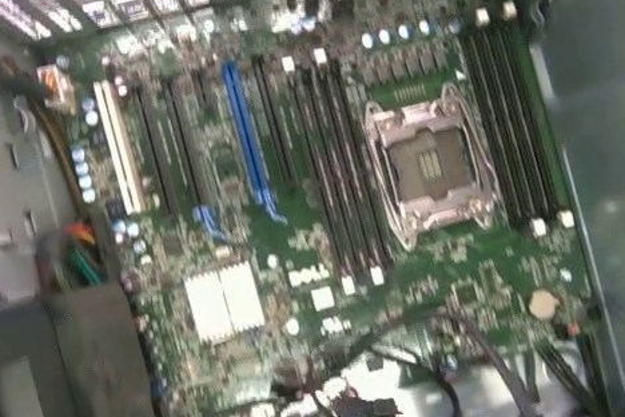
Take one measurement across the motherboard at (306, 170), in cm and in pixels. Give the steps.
Actual size ~ 31.1 cm
Endpoints: (106, 228), (542, 102)
Size in the image = sqrt((542 - 106)**2 + (228 - 102)**2) = 454 px
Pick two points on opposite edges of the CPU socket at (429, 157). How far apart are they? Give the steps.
Actual size ~ 8.6 cm
Endpoints: (415, 105), (447, 225)
Size in the image = sqrt((447 - 415)**2 + (225 - 105)**2) = 124 px
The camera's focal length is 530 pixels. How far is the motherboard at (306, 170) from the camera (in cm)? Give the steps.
Distance from the camera = focal length * actual size / size in the image = 530 * 31.1 / 454 = 36.3 cm
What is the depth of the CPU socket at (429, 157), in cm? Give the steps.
Distance from the camera = focal length * actual size / size in the image = 530 * 8.6 / 124 = 36.8 cm
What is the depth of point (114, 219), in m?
0.345
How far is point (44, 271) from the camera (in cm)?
27.8
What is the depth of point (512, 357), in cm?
37.1
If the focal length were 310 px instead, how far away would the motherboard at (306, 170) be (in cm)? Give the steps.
Distance from the camera = focal length * actual size / size in the image = 310 * 31.1 / 454 = 21.2 cm
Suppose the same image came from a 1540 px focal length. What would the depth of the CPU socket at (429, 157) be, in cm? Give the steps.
Distance from the camera = focal length * actual size / size in the image = 1540 * 8.6 / 124 = 106.8 cm
